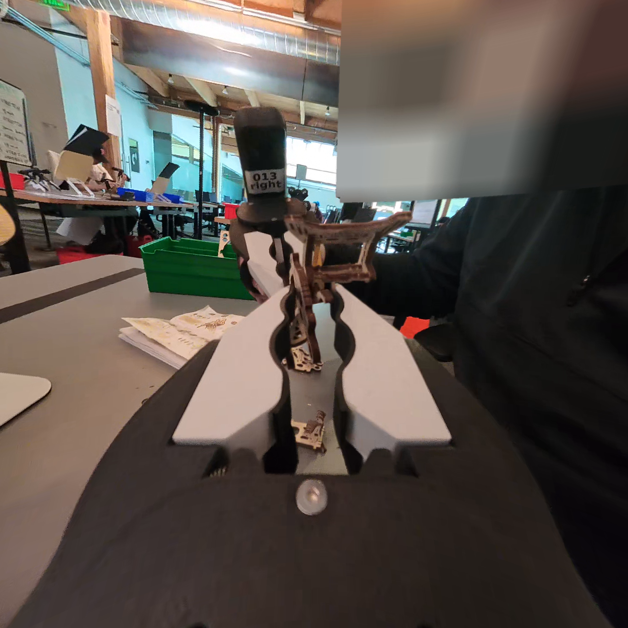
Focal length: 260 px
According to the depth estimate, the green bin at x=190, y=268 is 59.9 cm from the camera.
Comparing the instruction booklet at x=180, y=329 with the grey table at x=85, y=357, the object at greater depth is the instruction booklet.
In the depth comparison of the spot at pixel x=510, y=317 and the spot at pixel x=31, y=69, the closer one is the spot at pixel x=510, y=317.
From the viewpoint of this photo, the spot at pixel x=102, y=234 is 312.6 cm away.
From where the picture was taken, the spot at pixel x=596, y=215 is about 21.6 cm away.
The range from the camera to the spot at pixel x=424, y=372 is 8.0 cm.
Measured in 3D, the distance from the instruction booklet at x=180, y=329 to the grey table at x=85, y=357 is 12.4 cm.
